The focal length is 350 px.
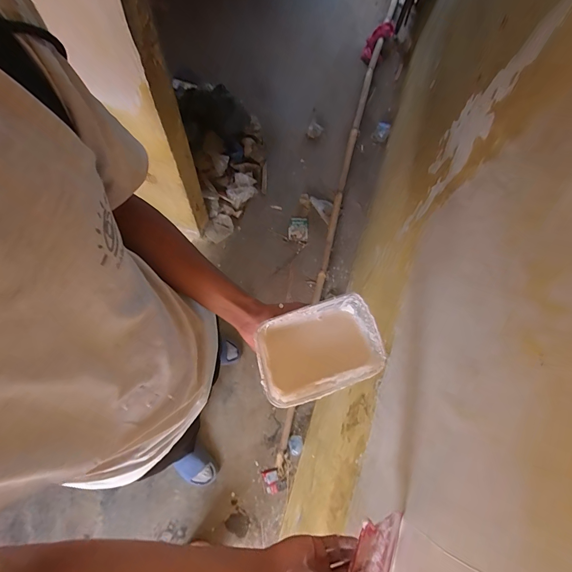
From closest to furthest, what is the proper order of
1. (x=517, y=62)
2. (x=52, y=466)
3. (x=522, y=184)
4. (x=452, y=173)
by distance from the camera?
(x=52, y=466) < (x=522, y=184) < (x=517, y=62) < (x=452, y=173)

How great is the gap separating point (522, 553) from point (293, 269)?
137.5 centimetres

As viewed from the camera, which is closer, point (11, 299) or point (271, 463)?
point (11, 299)

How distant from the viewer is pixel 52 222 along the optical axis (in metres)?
0.226

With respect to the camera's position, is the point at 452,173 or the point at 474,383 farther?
the point at 452,173

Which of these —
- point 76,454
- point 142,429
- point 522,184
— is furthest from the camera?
point 522,184

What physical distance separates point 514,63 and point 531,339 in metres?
0.494

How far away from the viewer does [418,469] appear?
20.02 inches

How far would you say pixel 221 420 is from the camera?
1.418 meters

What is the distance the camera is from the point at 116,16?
0.675 m

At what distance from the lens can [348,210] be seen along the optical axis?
1.661m

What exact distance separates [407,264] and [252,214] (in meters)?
0.981

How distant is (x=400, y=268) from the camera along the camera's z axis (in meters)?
0.901

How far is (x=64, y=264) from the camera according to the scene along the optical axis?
0.241 meters

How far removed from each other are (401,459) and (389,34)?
6.607 ft

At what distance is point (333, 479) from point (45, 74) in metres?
0.938

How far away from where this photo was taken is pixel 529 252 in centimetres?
41.6

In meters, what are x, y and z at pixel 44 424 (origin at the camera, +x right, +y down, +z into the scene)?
(-0.177, 0.101, 0.253)

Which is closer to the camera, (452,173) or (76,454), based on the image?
(76,454)

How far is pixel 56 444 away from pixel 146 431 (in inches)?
6.44

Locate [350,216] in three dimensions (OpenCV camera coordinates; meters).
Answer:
(0.310, -0.333, 1.660)

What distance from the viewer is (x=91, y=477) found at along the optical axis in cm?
44.6

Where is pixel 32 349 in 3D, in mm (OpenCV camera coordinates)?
(-165, 41, 225)
